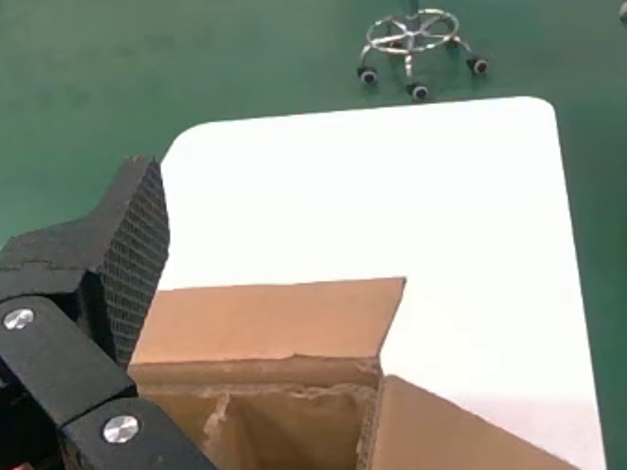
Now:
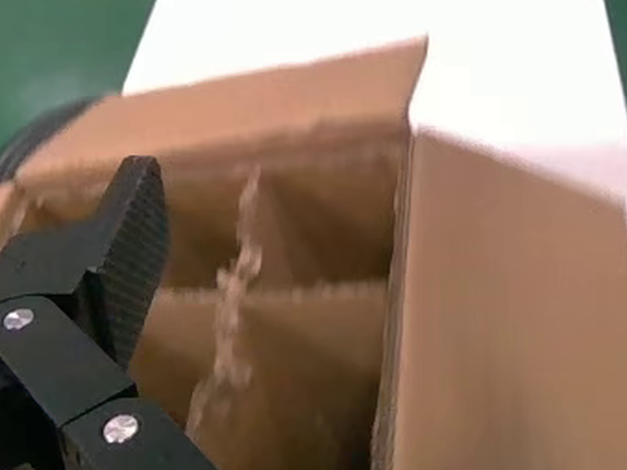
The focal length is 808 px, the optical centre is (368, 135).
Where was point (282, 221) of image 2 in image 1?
[245, 450]
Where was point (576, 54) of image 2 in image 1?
[544, 298]
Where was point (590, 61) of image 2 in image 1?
[558, 307]
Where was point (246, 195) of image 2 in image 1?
[214, 418]
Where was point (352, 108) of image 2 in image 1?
[326, 338]
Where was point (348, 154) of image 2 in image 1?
[318, 387]
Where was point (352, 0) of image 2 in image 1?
[334, 217]
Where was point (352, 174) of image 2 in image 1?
[318, 408]
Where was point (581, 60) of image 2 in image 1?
[549, 304]
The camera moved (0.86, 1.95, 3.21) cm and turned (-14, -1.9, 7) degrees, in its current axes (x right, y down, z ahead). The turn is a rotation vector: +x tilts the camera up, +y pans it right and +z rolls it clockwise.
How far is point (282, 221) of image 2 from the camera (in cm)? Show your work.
In image 1: (245, 450)
Lens distortion: small
With the camera's turn undone = (245, 450) rotated by (14, 1.9, -7) degrees = (304, 248)
Shift in y = 248 - 221 = 27 px
Pixels from centre = 248 - 135 = 113 px
Depth = (focal length * move down - pixels from centre * move ahead) / shift = (808 * 1.95 - 113 * 3.21) / 27 = (1575.6 - 362.73) / 27 = 1212.87 / 27 = 44.9 cm
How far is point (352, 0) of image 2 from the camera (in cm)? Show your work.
In image 1: (334, 217)
Lens distortion: small
With the camera's turn undone = (334, 217) rotated by (14, 1.9, -7) degrees = (359, 21)
Shift in y = 21 - 0 = 21 px
Pixels from centre = 21 - 135 = -114 px
Depth = (focal length * move down - pixels from centre * move ahead) / shift = (808 * 1.95 - (-114) * 3.21) / 21 = (1575.6 - (-365.94)) / 21 = 1941.54 / 21 = 92.5 cm
